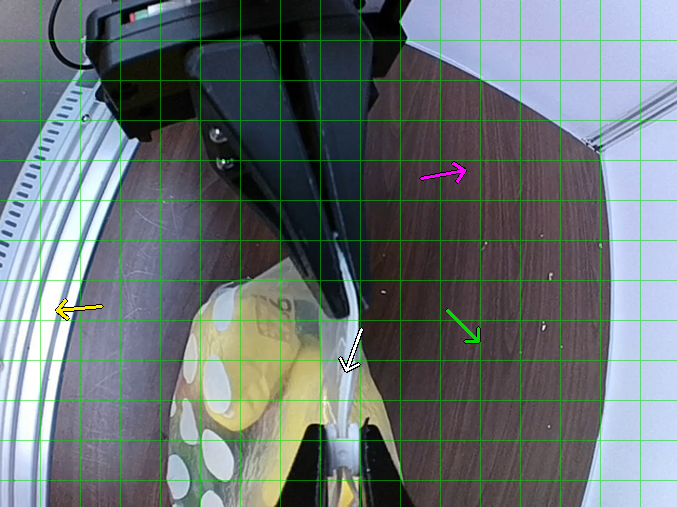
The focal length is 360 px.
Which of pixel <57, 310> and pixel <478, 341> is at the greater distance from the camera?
pixel <478, 341>
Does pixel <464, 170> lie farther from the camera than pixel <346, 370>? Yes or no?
yes
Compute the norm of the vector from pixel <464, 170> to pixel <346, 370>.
15.8 inches
